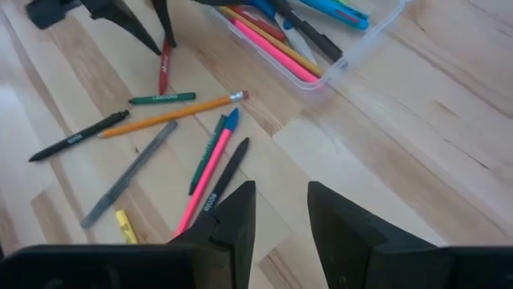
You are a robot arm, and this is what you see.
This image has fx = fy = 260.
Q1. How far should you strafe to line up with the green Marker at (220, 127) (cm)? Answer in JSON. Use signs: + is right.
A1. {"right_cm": -5.0}

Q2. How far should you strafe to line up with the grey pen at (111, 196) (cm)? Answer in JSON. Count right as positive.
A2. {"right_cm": -17.2}

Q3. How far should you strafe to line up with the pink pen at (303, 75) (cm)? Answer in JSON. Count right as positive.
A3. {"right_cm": 3.5}

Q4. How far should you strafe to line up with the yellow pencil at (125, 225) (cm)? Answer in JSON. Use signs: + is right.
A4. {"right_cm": -14.6}

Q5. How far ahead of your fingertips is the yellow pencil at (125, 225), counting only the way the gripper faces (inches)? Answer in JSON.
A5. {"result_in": 4.8}

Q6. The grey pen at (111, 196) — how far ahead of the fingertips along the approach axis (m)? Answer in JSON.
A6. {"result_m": 0.151}

